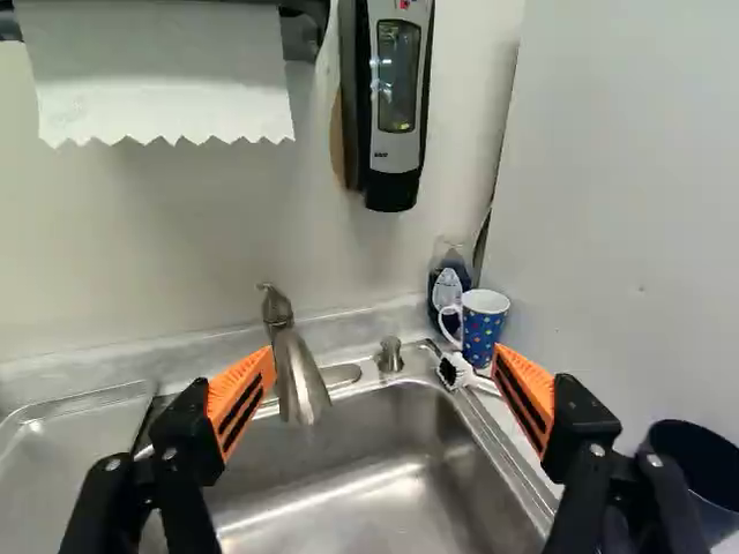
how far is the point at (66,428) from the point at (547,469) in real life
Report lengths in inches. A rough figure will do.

about 27 in

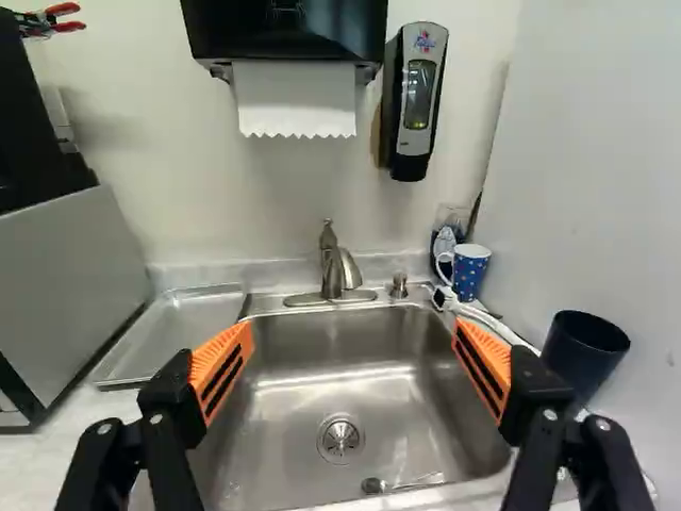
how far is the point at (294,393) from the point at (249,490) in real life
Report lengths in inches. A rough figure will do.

about 9 in

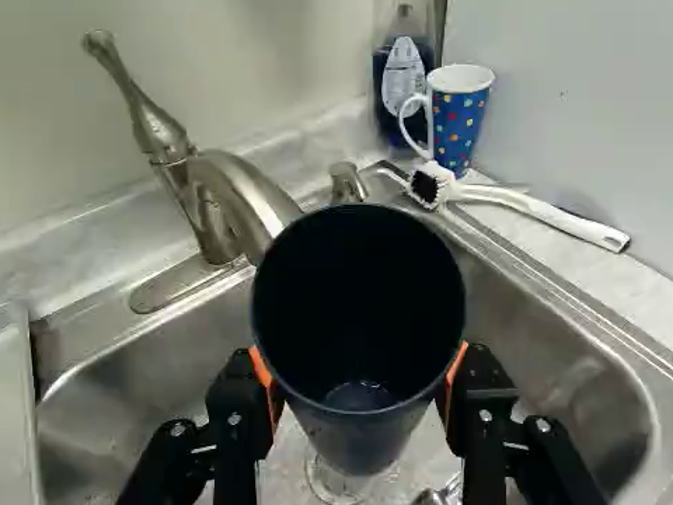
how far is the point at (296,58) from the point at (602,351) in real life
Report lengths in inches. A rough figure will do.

about 20 in

